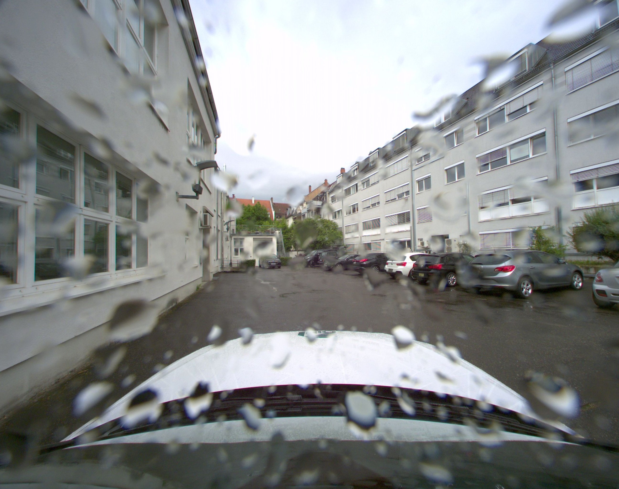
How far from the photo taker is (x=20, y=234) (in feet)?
8.57

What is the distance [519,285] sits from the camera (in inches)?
281

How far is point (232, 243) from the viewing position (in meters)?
28.7

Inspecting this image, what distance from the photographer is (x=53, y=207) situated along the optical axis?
115 inches

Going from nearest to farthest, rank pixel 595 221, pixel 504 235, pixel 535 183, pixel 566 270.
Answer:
pixel 566 270 < pixel 595 221 < pixel 535 183 < pixel 504 235

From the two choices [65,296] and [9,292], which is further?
[65,296]

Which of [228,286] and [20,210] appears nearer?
[20,210]

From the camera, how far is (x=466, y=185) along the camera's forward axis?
19453 millimetres

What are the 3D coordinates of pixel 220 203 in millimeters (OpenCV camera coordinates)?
(-8189, -3424, 20249)

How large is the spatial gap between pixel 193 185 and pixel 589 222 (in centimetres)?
1527

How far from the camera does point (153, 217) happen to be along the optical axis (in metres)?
5.82

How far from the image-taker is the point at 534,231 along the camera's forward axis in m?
13.1

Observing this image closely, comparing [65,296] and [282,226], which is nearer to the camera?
[65,296]

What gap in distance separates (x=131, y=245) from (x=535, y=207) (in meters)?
21.3

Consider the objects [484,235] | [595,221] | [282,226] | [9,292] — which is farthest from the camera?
[282,226]

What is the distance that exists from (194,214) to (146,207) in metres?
3.51

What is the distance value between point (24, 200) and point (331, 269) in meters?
18.9

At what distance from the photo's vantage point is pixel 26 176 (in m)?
2.60

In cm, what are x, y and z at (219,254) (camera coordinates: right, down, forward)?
(-814, 95, 1994)

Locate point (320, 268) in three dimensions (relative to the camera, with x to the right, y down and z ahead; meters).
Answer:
(0.62, 2.39, 21.91)

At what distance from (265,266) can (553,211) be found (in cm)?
2184

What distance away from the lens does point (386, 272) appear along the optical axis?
1332 cm

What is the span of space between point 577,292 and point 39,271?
1291cm
